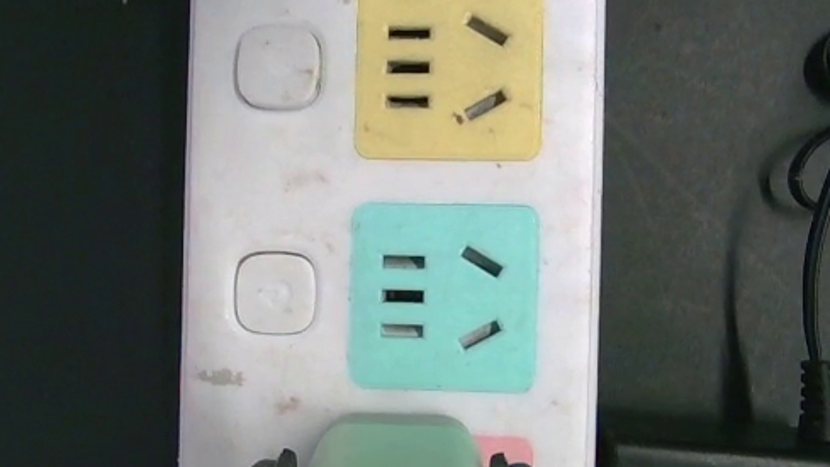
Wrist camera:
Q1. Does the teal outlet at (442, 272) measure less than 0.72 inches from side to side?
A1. No

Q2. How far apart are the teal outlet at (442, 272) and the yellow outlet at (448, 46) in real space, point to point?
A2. Approx. 1.6 inches

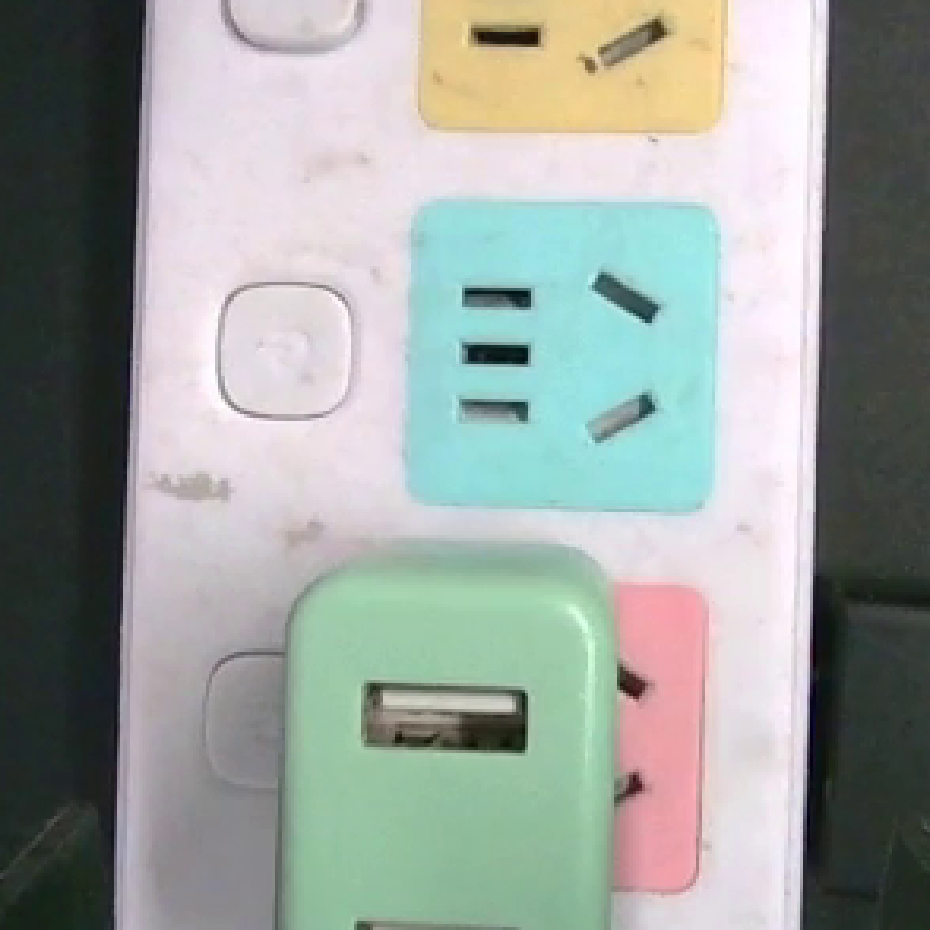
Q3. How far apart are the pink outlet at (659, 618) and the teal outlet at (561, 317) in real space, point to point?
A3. Approx. 1.4 inches

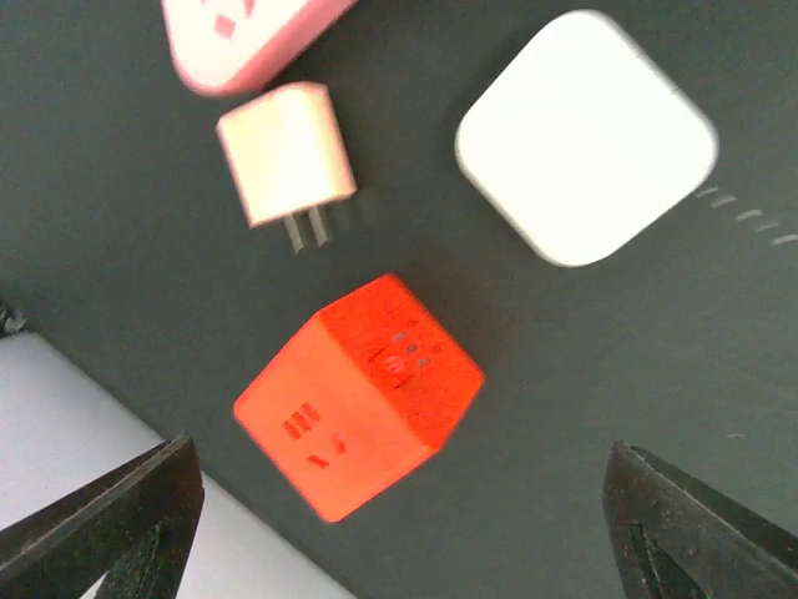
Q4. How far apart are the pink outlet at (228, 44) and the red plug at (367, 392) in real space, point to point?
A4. Approx. 5.1 inches

